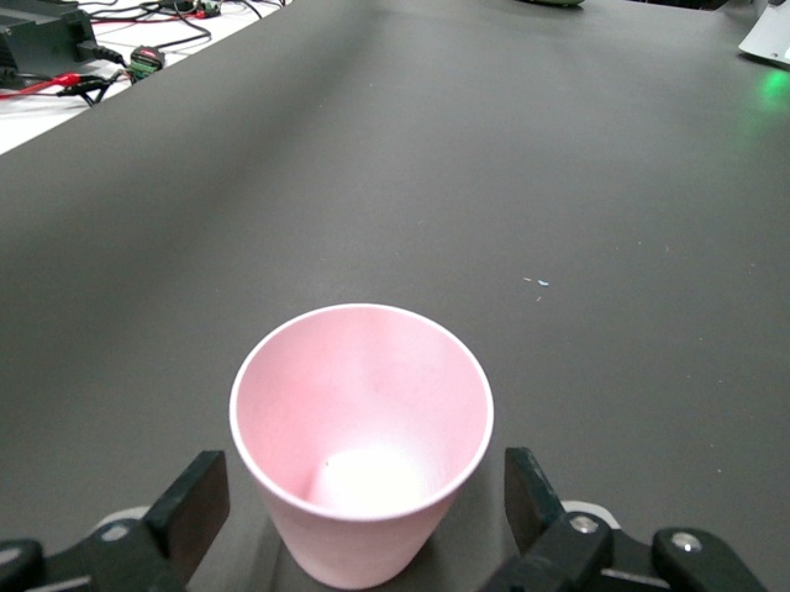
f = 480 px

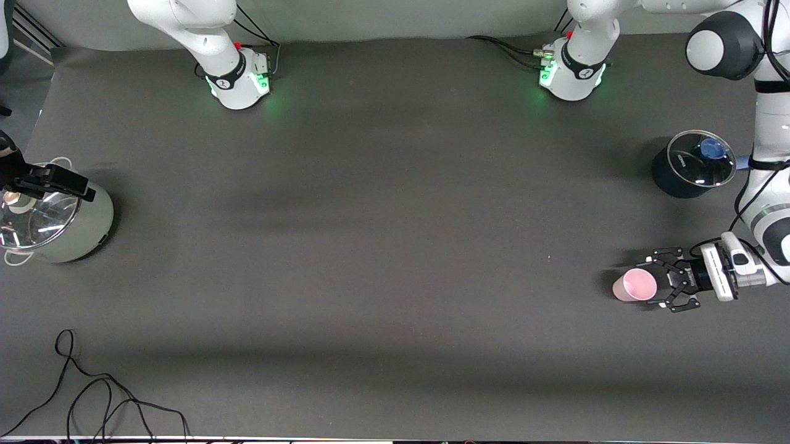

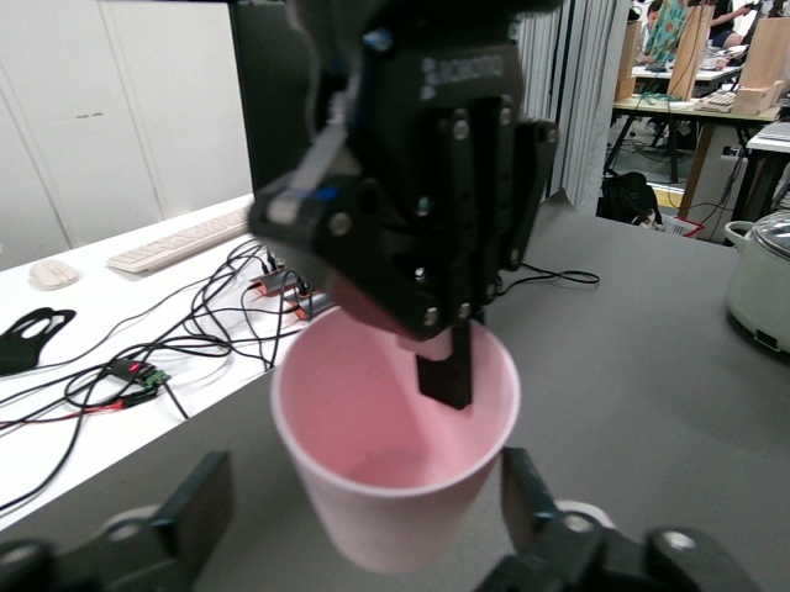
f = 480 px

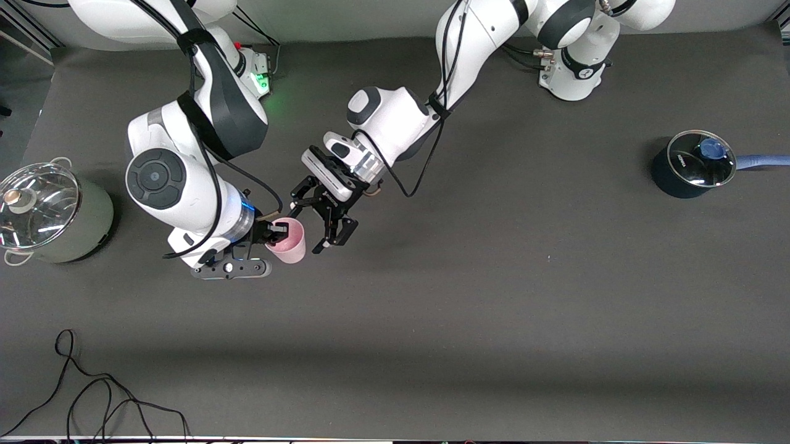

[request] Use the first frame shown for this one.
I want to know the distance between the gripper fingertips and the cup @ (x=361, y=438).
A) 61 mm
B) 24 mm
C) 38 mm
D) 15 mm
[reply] C
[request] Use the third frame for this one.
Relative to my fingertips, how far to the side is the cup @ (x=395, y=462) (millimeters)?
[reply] right 9 mm
